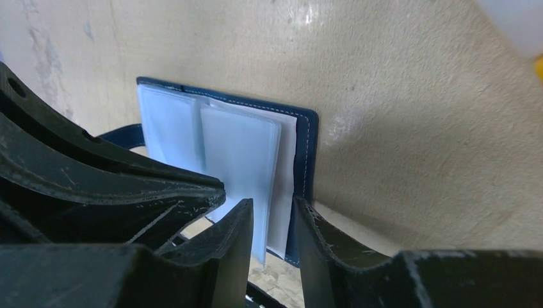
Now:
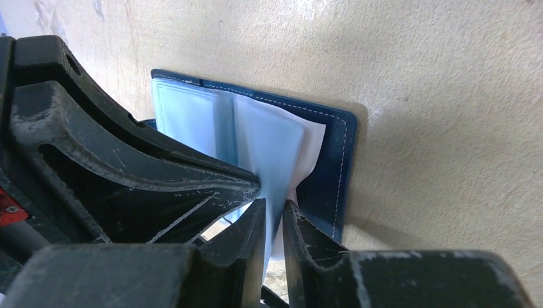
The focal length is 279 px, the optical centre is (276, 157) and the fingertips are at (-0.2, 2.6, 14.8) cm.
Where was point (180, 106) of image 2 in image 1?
[164, 110]
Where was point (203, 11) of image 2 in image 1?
[180, 26]
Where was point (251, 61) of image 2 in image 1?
[224, 67]
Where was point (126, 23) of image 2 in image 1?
[113, 42]
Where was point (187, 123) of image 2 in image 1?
[170, 126]
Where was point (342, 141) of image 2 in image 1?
[305, 136]
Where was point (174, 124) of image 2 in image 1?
[158, 128]
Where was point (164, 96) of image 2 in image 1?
[148, 101]
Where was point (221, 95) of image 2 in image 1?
[198, 99]
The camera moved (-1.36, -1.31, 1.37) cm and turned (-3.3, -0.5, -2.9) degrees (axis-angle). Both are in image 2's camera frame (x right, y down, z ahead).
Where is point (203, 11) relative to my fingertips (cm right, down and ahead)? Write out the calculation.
In image 1: (180, 26)
Lens distortion: small
Corrected for the turn = (180, 26) rotated by (3.3, 0.5, 2.9) degrees = (187, 1)
Disparity in x = 187 - 203 = -16 px
Pixels from centre = 187 - 276 = -89 px
Depth = (focal length · move right - pixels from centre · move ahead) / disparity = (279 · (-1.36) - (-89) · 1.37) / (-16) = (-379.44 - (-121.93)) / (-16) = -257.51 / (-16) = 16.1 cm
Right of the camera = (x - centre x) · depth / focal length = (203 - 276) · 16.1 / 279 = -4.2 cm
Down from the camera = (y - centre y) · depth / focal length = (11 - 157) · 16.1 / 279 = -8.4 cm
Offset = (right, down, depth) - fingertips = (-4.2, -8.4, 16.1) - (-0.2, 2.6, 14.8) = (-4.0, -11.0, 1.3) cm
Between the fingers? no
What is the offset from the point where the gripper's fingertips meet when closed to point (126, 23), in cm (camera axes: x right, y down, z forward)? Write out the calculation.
In image 1: (113, 42)
Lens distortion: small
Corrected for the turn = (113, 42) rotated by (3.3, 0.5, 2.9) degrees = (118, 15)
Disparity in x = 118 - 126 = -8 px, too small to triangulate
Depth ≈ 21.0 cm
Right of the camera ≈ -11.5 cm
Down from the camera ≈ -10.2 cm
Offset = (right, down, depth) - fingertips = (-11.5, -10.2, 21.0) - (-0.2, 2.6, 14.8) = (-11.3, -12.8, 6.2) cm
Between the fingers? no
